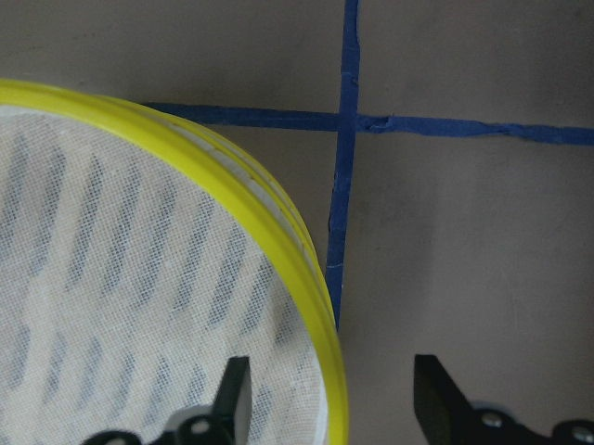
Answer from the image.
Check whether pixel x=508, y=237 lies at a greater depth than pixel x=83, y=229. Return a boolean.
true
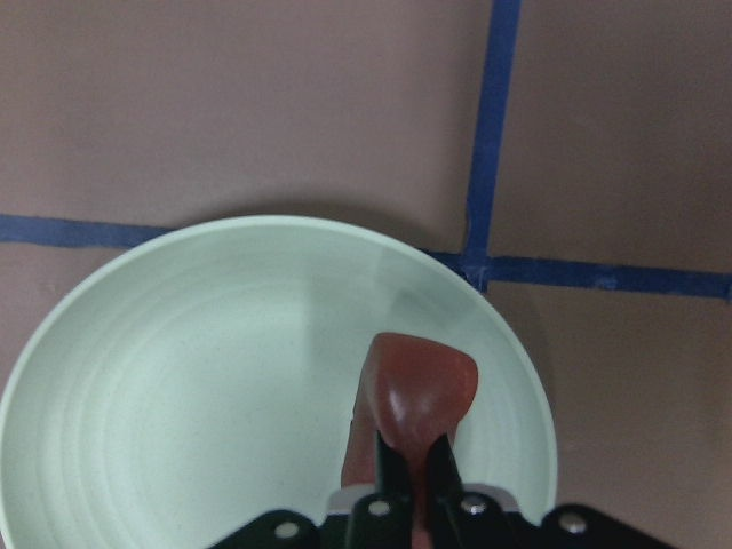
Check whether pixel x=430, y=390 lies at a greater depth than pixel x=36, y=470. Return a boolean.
false
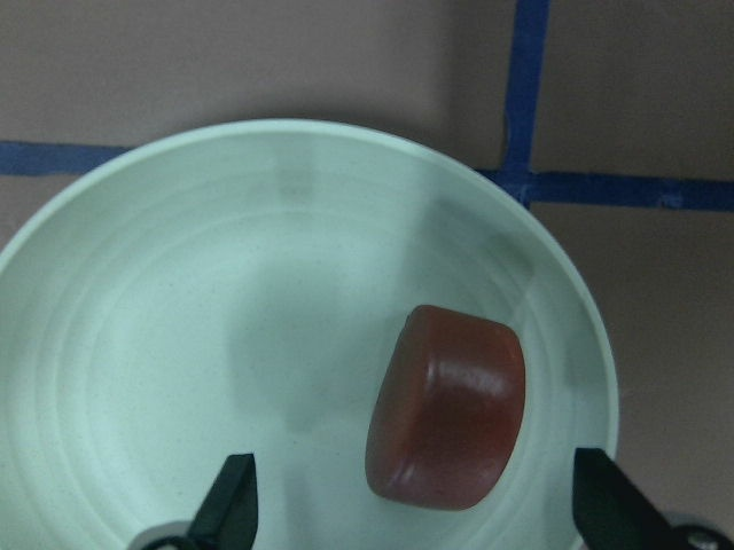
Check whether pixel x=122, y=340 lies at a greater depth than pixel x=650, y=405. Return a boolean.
false
